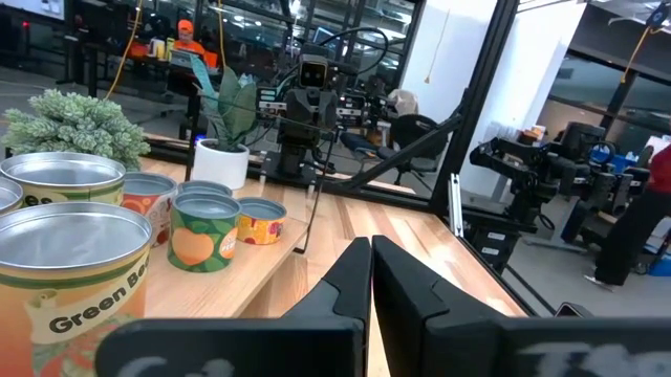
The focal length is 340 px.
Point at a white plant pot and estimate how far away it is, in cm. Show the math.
Pixel: (220, 167)
Endpoints: (195, 158), (247, 169)
Size in the image = √((247 - 195)² + (169 - 158)²) = 53 px
True size ≈ 9.4 cm
Depth = focal length × true size / size in the image = 340 × 9.4 / 53 = 60.3 cm
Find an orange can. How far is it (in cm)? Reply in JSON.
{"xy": [76, 242], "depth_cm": 16.2}
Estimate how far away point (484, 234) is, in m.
0.85
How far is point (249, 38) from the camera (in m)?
3.13
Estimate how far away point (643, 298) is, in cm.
284.7
